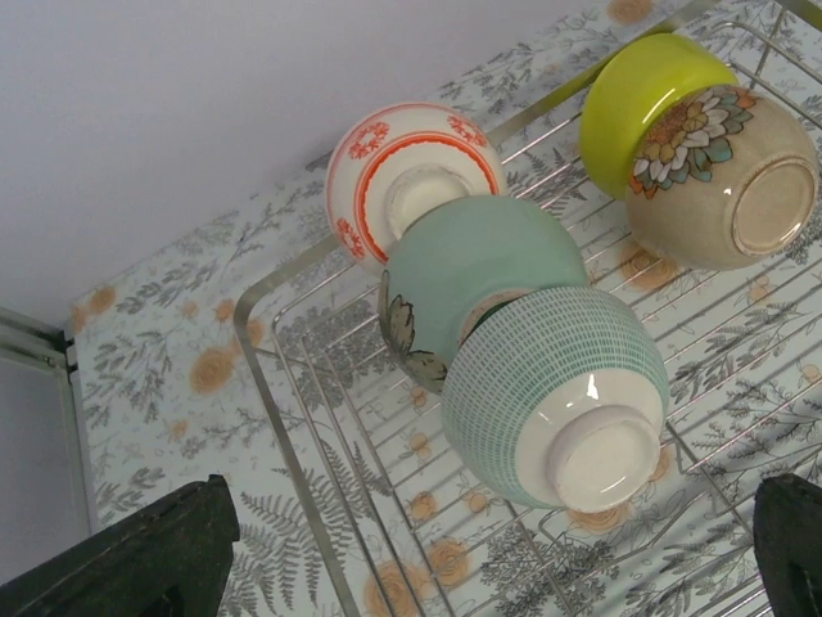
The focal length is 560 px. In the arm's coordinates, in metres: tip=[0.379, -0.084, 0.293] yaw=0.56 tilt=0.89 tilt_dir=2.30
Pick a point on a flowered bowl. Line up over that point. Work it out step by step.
Flowered bowl: pixel (721, 196)
Spot straight below the gripper: (588, 551)
Error right in the image ≈ 0.093 m
Error up in the image ≈ 0.172 m
Image right, in the arm's axes = (cos(yaw), sin(yaw)) = (cos(0.56), sin(0.56)) = (0.847, 0.531)
Image up, in the arm's axes = (-sin(yaw), cos(yaw)) = (-0.531, 0.847)
Move = error right × image right + error up × image up = 0.093 × (0.847, 0.531) + 0.172 × (-0.531, 0.847) = (-0.013, 0.195) m
New position = tip + move = (0.379, -0.084) + (-0.013, 0.195) = (0.366, 0.111) m
Distance to move = √((-0.013)² + 0.195²) = 0.195 m
Already lined up (within 0.02 m)? 0.195 ≥ 0.02, so no
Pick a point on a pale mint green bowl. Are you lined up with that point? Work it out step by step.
Pale mint green bowl: pixel (487, 251)
Spot straight below the gripper: (588, 551)
Error right in the image ≈ -0.027 m
Error up in the image ≈ 0.129 m
Image right, in the arm's axes = (cos(yaw), sin(yaw)) = (cos(0.56), sin(0.56)) = (0.847, 0.531)
Image up, in the arm's axes = (-sin(yaw), cos(yaw)) = (-0.531, 0.847)
Move = error right × image right + error up × image up = -0.027 × (0.847, 0.531) + 0.129 × (-0.531, 0.847) = (-0.091, 0.095) m
New position = tip + move = (0.379, -0.084) + (-0.091, 0.095) = (0.288, 0.011) m
Distance to move = √((-0.091)² + 0.095²) = 0.132 m
Lined up (within 0.02 m)? 0.132 ≥ 0.02, so no
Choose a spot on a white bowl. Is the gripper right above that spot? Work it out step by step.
White bowl: pixel (415, 160)
Spot straight below the gripper: (588, 551)
Error right in the image ≈ -0.066 m
Error up in the image ≈ 0.189 m
Image right, in the arm's axes = (cos(yaw), sin(yaw)) = (cos(0.56), sin(0.56)) = (0.847, 0.531)
Image up, in the arm's axes = (-sin(yaw), cos(yaw)) = (-0.531, 0.847)
Move = error right × image right + error up × image up = -0.066 × (0.847, 0.531) + 0.189 × (-0.531, 0.847) = (-0.156, 0.125) m
New position = tip + move = (0.379, -0.084) + (-0.156, 0.125) = (0.223, 0.041) m
Distance to move = √((-0.156)² + 0.125²) = 0.200 m
Lined up (within 0.02 m)? 0.200 ≥ 0.02, so no
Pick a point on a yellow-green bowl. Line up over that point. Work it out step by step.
Yellow-green bowl: pixel (664, 67)
Spot straight below the gripper: (588, 551)
Error right in the image ≈ 0.076 m
Error up in the image ≈ 0.263 m
Image right, in the arm's axes = (cos(yaw), sin(yaw)) = (cos(0.56), sin(0.56)) = (0.847, 0.531)
Image up, in the arm's axes = (-sin(yaw), cos(yaw)) = (-0.531, 0.847)
Move = error right × image right + error up × image up = 0.076 × (0.847, 0.531) + 0.263 × (-0.531, 0.847) = (-0.075, 0.263) m
New position = tip + move = (0.379, -0.084) + (-0.075, 0.263) = (0.304, 0.179) m
Distance to move = √((-0.075)² + 0.263²) = 0.273 m
Already lined up (within 0.02 m)? 0.273 ≥ 0.02, so no
